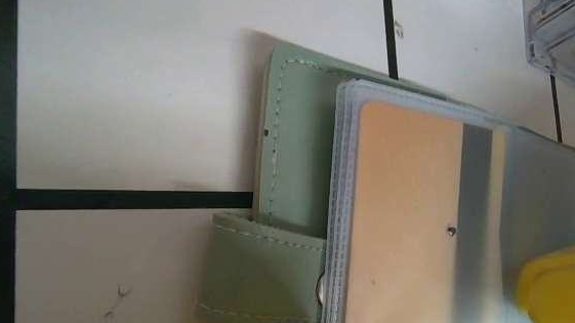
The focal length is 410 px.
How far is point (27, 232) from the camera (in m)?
0.074
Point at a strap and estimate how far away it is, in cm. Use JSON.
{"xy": [262, 269], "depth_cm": 8.5}
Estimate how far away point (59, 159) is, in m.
0.078
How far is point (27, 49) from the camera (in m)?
0.077
